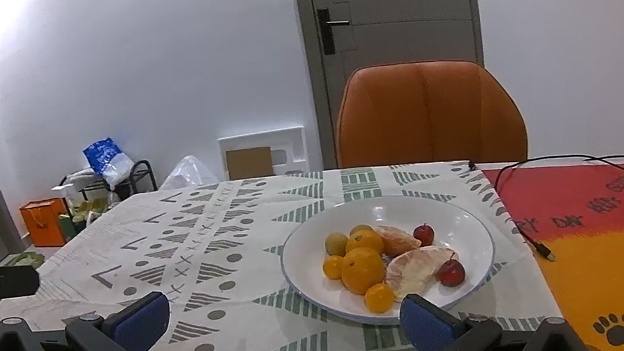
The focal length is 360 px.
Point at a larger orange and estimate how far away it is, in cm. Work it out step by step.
Location: (362, 266)
Edges: (342, 282), (380, 257)
Span in pixels = √((380 - 342)² + (282 - 257)²) = 45 px
Physical span ≈ 4.0 cm
Distance = focal length × physical span / span in pixels = 360 × 4.0 / 45 = 32.0 cm
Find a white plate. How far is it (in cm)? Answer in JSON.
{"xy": [459, 231], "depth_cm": 34.6}
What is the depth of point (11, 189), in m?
2.268
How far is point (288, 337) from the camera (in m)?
0.294
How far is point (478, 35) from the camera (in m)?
1.439
